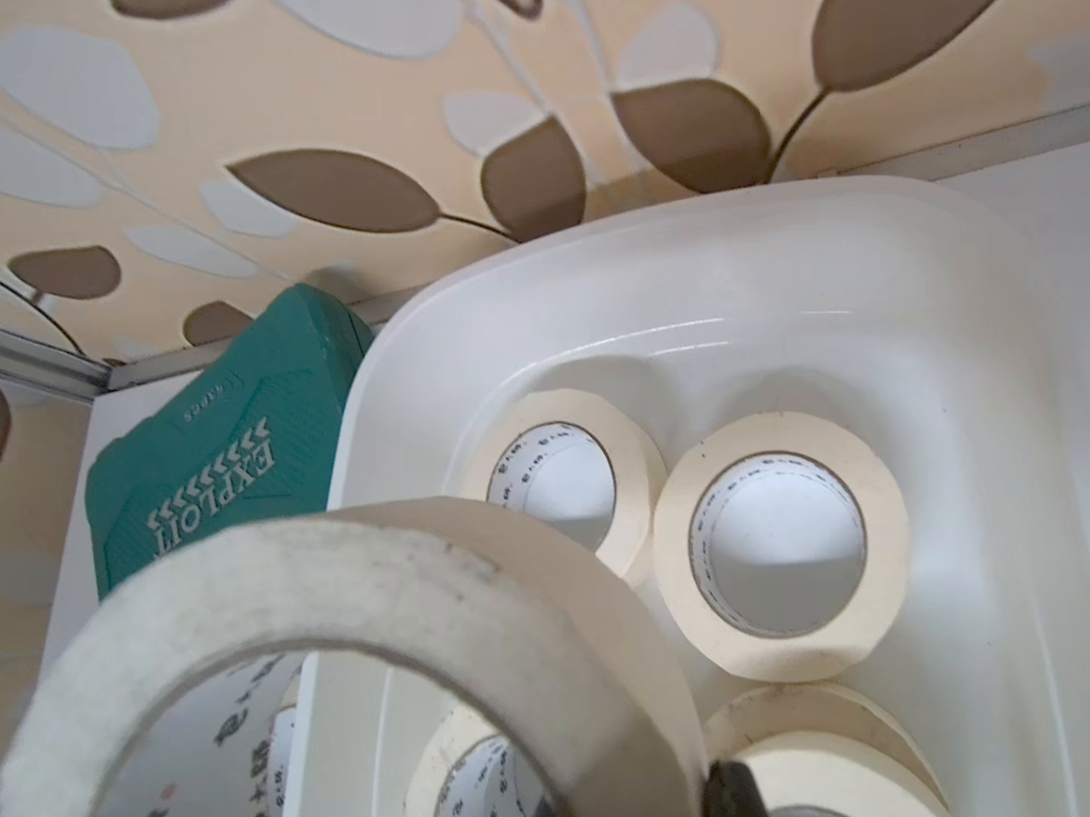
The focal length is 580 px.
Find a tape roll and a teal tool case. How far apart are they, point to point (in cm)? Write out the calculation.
Tape roll: pixel (762, 451), depth ≈ 27.3 cm
Teal tool case: pixel (225, 461), depth ≈ 38.3 cm
Difference across the image ≈ 33.3 cm
Depth difference = 38.3 − 27.3 = 11.0 cm
Distance = √(difference across the image² + depth difference²) = √(33.3² + 11.0²) = 35.1 cm
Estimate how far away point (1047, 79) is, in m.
0.279
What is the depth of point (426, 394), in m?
0.327
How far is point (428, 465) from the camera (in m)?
0.344
